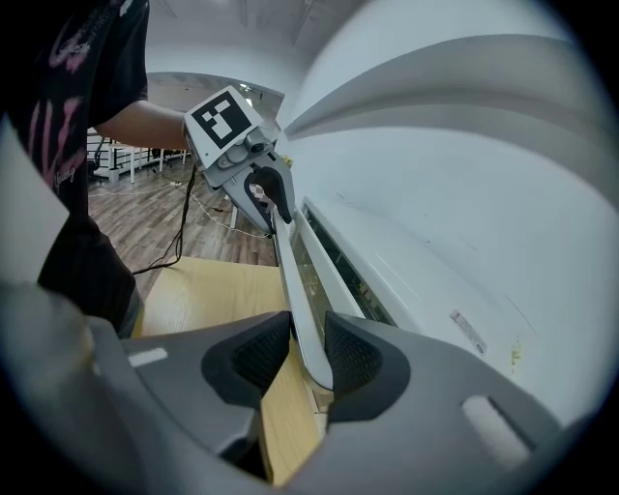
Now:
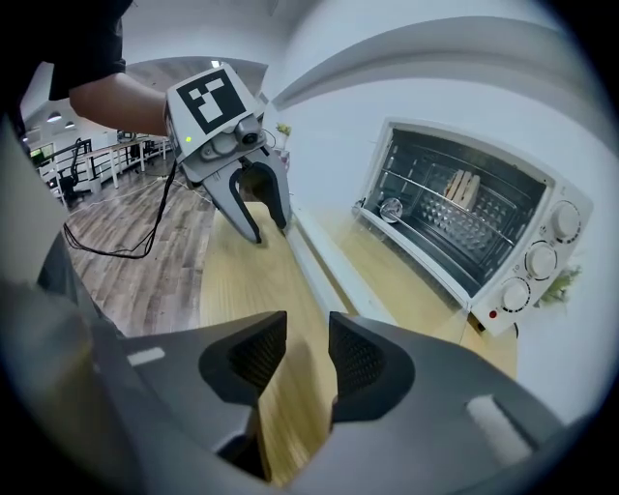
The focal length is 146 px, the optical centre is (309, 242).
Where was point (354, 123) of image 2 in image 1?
[333, 171]
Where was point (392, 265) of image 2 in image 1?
hidden
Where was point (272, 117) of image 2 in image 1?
[283, 145]
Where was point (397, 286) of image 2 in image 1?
hidden
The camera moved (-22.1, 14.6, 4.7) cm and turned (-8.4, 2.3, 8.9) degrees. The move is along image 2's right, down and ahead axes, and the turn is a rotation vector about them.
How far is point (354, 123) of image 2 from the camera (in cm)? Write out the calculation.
In image 1: (333, 171)
Lens distortion: too large to triangulate
Depth ≈ 67.0 cm
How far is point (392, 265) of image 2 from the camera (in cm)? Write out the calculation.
In image 1: hidden, so can't triangulate
Depth ≈ 24.3 cm
